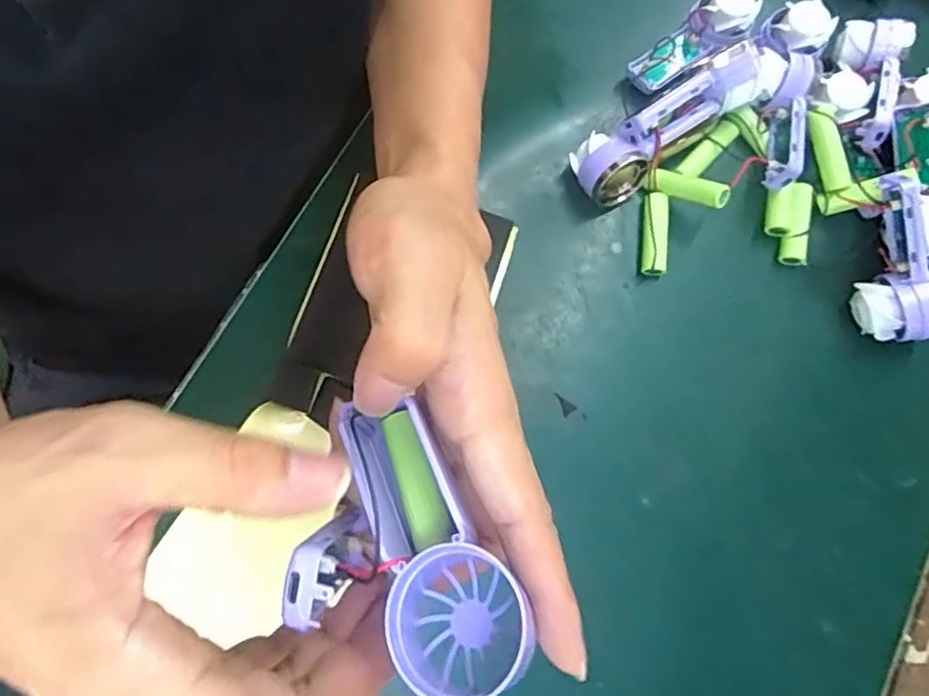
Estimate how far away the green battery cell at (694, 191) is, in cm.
38.0
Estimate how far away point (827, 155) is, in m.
0.375
